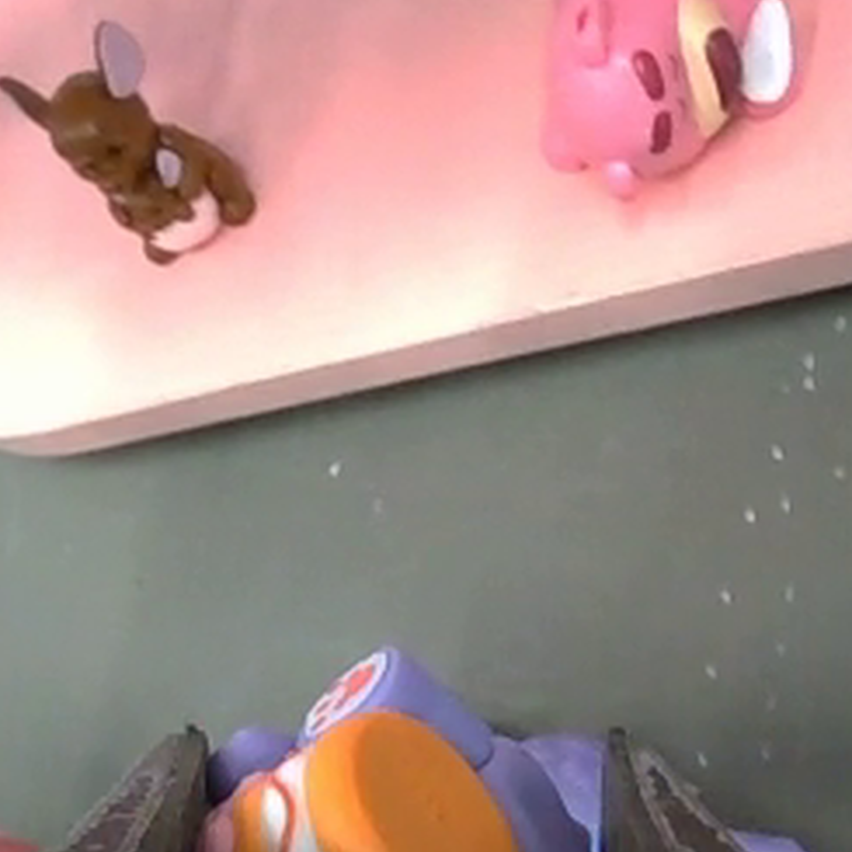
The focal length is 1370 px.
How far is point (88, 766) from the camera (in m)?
0.324
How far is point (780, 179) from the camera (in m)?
0.235
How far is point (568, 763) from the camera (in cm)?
22.7
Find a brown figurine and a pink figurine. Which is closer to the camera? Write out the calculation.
Brown figurine: pixel (172, 189), depth ~ 28.8 cm
Pink figurine: pixel (669, 50), depth ~ 21.8 cm
Comparison: 21.8 < 28.8
Answer: pink figurine
